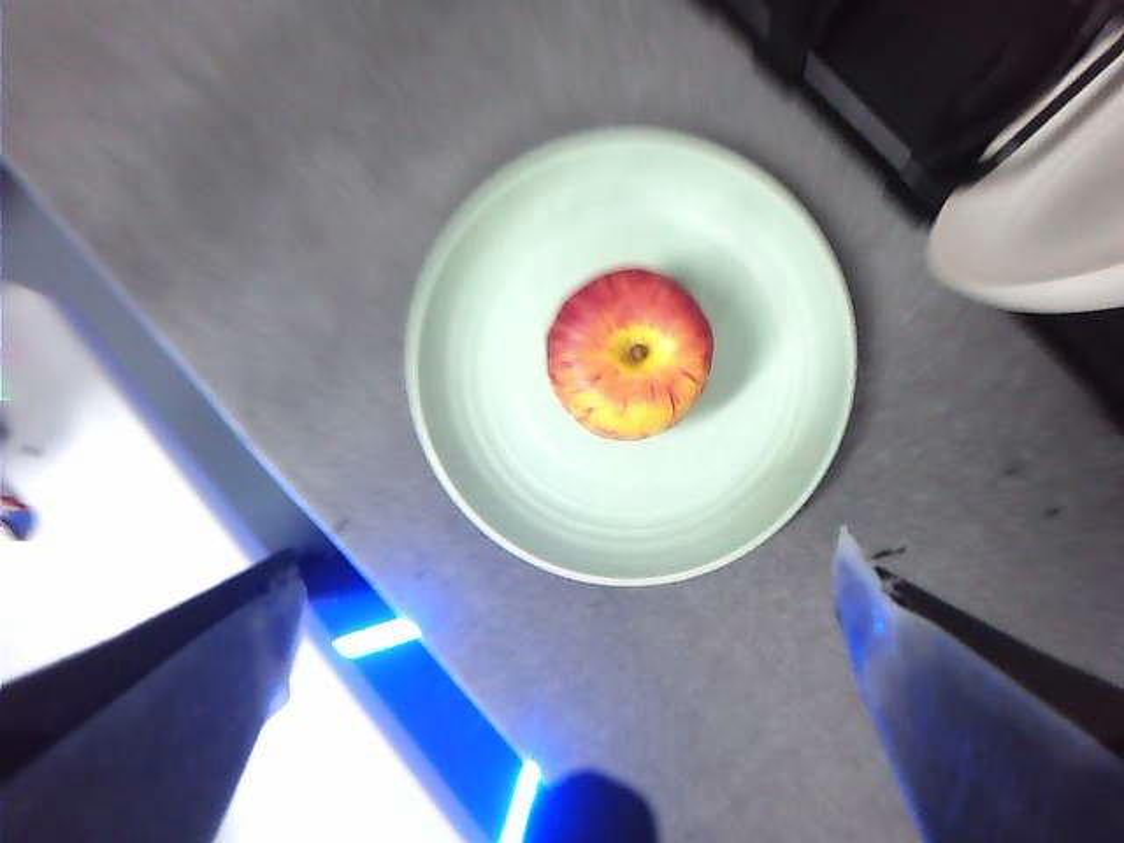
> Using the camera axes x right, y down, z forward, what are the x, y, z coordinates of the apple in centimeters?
(2.1, -3.1, 31.0)
